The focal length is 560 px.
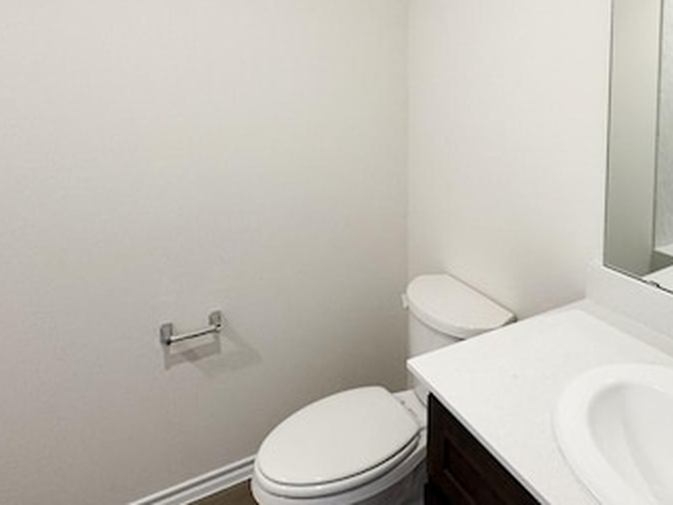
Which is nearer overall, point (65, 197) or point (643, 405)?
point (643, 405)

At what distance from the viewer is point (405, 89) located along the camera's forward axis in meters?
2.09

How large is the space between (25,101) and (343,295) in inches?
44.3

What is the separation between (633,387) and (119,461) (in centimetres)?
160

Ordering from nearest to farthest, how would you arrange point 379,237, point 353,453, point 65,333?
point 353,453 → point 65,333 → point 379,237

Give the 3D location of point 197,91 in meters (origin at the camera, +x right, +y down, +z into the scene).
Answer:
(-0.40, -0.49, 1.79)

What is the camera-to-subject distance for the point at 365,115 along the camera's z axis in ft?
6.71

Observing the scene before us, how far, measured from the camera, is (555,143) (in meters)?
1.40

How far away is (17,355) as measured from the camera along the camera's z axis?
177cm

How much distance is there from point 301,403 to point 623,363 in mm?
1364

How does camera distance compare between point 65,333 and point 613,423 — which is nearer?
point 613,423

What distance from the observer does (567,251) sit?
55.8 inches

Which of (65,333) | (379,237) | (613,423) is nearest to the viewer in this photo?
(613,423)

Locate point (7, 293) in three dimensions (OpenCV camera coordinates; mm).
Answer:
(-850, 103, 1727)

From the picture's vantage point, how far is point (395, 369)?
7.69 feet

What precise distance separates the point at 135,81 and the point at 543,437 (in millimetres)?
1458

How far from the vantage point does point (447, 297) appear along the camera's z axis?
1809mm

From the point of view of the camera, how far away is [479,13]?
5.37 ft

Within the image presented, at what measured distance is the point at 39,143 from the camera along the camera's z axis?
1.67 meters

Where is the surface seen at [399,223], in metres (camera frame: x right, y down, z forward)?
(0.26, -0.12, 2.22)

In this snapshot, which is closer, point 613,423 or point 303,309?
point 613,423

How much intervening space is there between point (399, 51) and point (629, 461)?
63.5 inches

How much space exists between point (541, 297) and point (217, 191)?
106 cm
